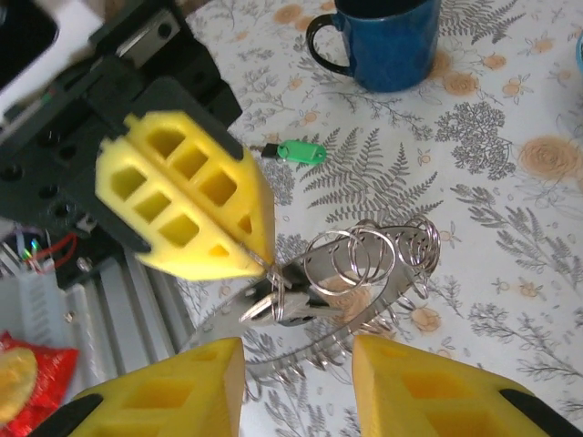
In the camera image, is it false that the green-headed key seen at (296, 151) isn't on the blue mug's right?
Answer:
No
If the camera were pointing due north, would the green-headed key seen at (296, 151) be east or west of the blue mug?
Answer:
West
